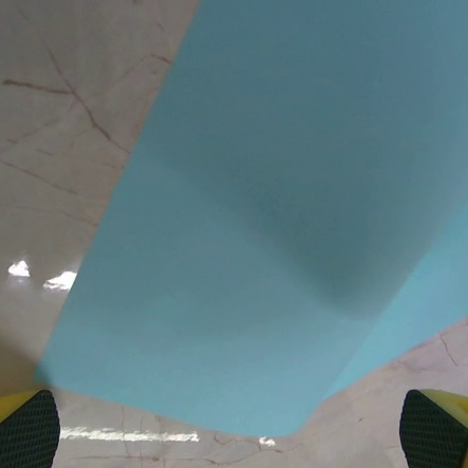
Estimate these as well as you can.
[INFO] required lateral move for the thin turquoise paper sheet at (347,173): Right
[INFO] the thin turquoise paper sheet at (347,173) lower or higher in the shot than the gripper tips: Higher
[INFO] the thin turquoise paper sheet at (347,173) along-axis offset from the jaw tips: 3 cm
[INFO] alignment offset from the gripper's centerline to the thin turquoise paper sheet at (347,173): Right by 3 cm and up by 5 cm
